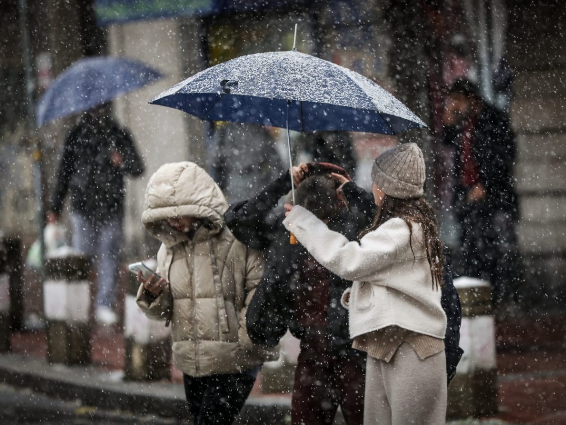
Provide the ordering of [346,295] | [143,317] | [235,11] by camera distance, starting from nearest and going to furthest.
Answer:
[346,295] → [143,317] → [235,11]

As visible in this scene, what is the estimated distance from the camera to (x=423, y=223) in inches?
326

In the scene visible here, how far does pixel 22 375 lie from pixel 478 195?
467 centimetres

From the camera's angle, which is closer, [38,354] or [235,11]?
[38,354]

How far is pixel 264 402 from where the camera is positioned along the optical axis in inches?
553

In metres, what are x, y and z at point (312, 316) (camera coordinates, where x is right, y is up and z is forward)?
(0.15, -0.54, 9.52)

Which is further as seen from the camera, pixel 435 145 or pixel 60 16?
pixel 60 16

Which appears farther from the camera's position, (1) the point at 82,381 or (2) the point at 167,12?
(2) the point at 167,12

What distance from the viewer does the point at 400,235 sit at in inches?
320

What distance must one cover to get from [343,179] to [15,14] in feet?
71.4

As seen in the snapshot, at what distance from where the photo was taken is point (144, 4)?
2544 centimetres

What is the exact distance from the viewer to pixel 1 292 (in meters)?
20.6

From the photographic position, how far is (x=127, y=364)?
15805 mm

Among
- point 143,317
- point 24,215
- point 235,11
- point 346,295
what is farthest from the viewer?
point 24,215

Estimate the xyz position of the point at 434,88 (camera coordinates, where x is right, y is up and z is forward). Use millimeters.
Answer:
(1742, 1432, 21375)

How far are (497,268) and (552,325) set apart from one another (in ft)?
3.22

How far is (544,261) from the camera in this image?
2102cm

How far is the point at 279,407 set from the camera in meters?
13.8

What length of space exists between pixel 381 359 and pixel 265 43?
16199 mm

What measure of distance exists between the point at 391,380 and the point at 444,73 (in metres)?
13.4

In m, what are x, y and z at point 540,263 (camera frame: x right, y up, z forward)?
(2.91, -0.57, 21.00)

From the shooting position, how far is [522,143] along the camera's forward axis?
21297mm

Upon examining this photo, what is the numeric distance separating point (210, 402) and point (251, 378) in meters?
0.36
